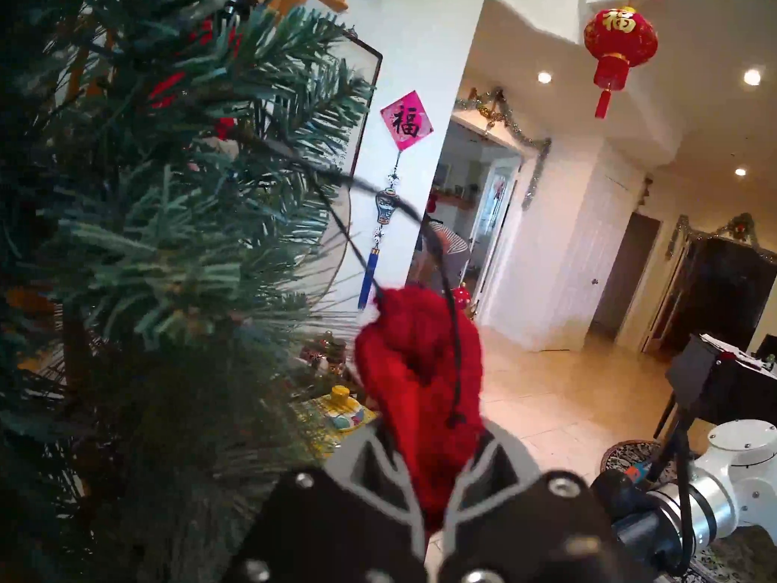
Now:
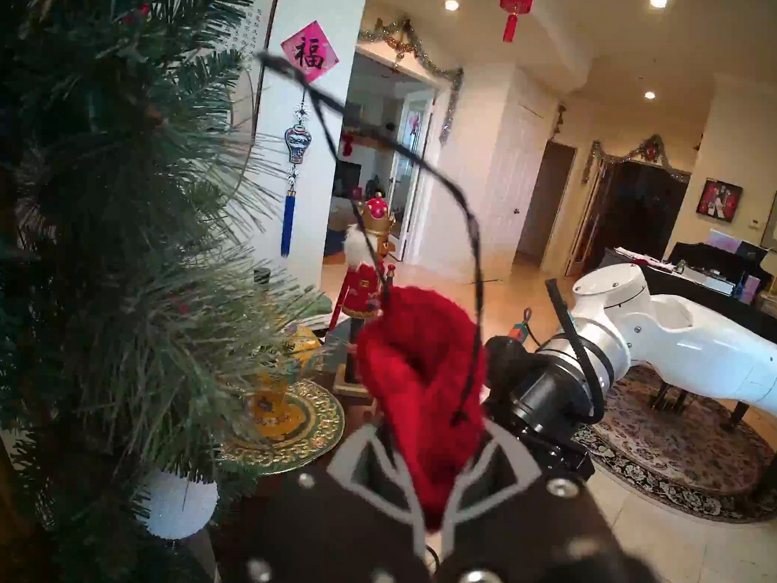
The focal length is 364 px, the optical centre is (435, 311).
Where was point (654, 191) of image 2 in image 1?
[741, 270]
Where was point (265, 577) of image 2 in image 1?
on the gripper
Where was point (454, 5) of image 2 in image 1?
[547, 78]
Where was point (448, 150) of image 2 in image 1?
[530, 216]
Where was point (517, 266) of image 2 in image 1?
[591, 338]
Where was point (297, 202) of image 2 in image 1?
[379, 260]
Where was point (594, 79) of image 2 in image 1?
[684, 154]
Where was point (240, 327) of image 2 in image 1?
hidden
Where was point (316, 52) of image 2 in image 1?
[413, 121]
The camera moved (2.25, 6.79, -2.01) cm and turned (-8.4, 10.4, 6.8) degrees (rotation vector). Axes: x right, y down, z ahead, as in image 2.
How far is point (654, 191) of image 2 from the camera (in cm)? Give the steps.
Match in image 1: (741, 270)
Lens distortion: too large to triangulate
Estimated depth ≈ 424.5 cm
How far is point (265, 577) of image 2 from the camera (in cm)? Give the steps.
Match in image 1: it moves with the camera, so can't triangulate
Estimated depth ≈ 5.5 cm
